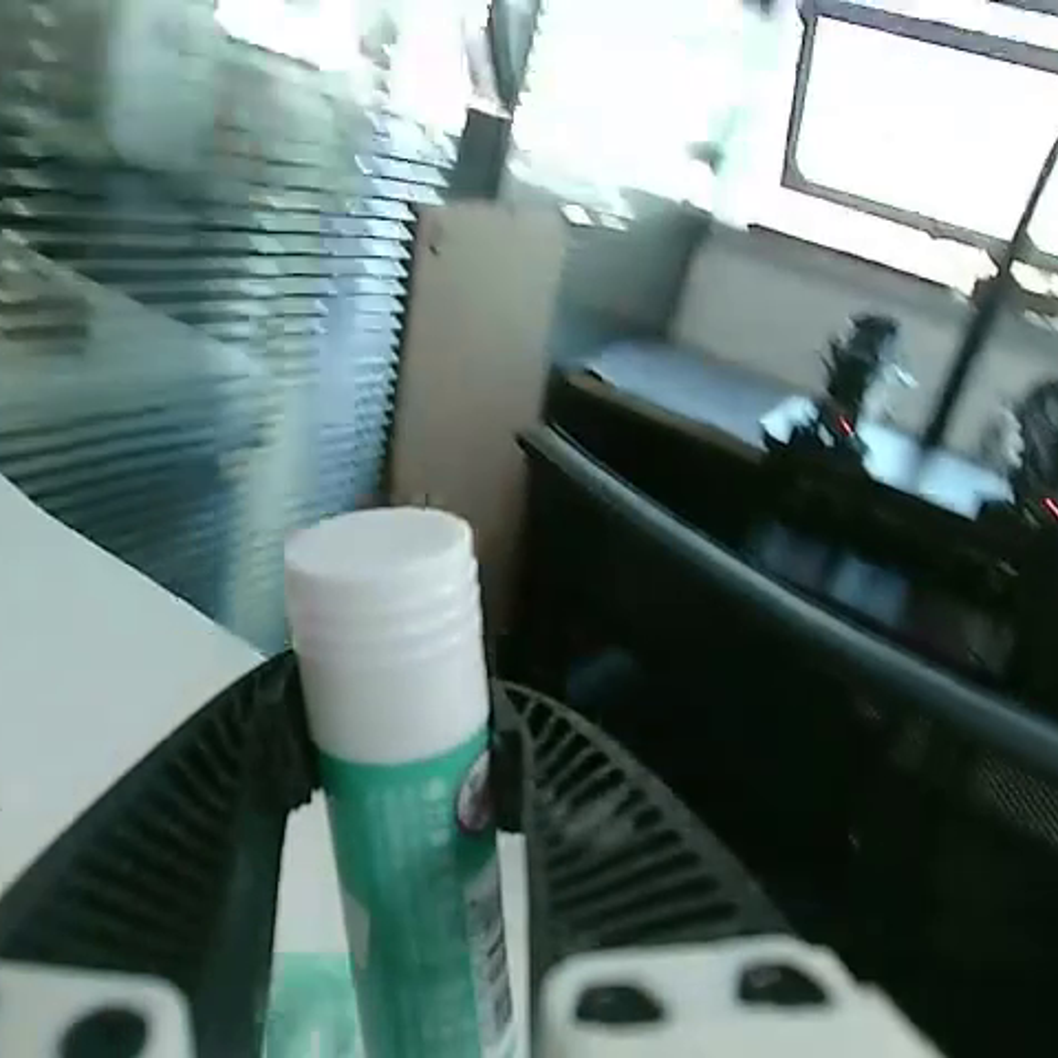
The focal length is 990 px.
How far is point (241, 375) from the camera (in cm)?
111.1
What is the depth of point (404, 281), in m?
1.280
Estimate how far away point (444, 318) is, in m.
1.234
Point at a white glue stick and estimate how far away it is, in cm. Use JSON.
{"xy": [384, 583], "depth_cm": 11.2}
